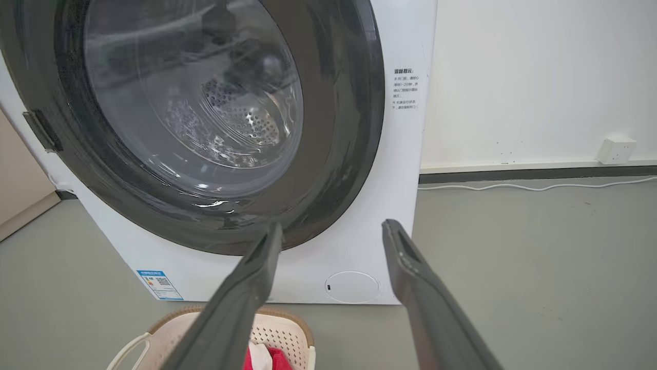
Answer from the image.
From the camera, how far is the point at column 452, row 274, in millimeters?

579 mm.

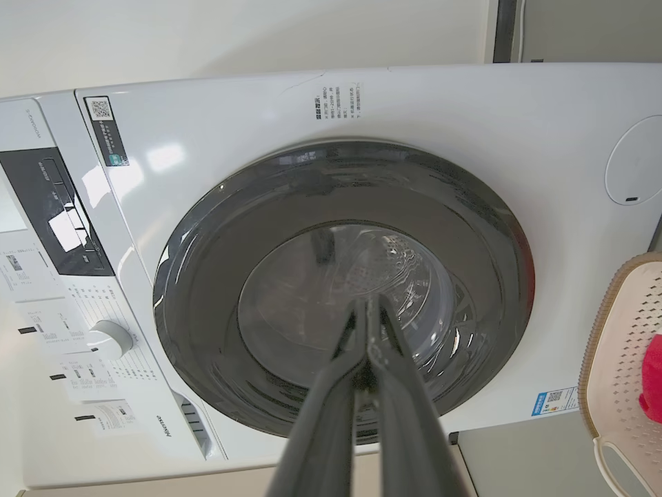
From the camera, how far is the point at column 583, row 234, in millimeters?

386 mm.

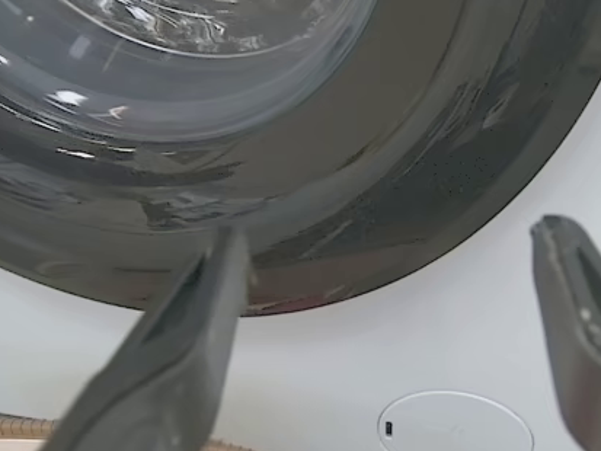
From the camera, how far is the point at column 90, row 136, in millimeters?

395 mm.

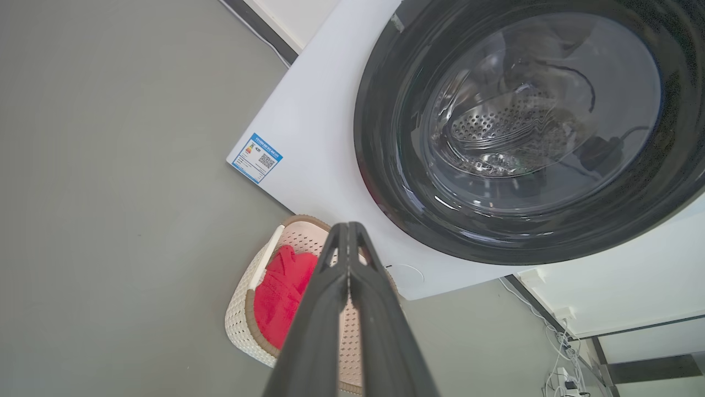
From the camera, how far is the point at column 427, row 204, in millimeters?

466 mm.

